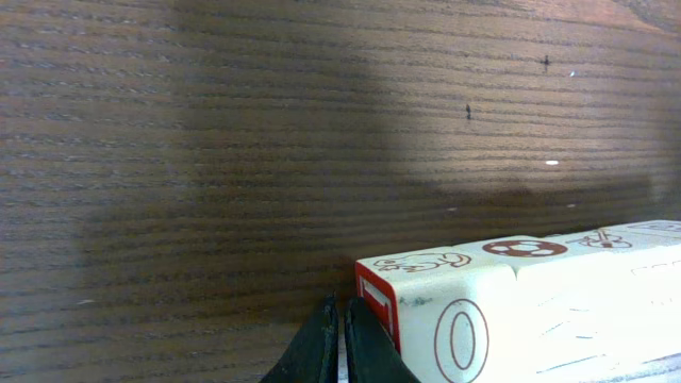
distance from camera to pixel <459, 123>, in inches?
4.3 in
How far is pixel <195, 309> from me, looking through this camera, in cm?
8.7 cm
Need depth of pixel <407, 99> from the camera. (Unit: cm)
10.4 cm
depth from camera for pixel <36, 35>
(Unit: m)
0.077 m
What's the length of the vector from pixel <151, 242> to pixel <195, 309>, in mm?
20 mm
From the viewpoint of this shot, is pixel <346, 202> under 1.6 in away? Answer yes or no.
no
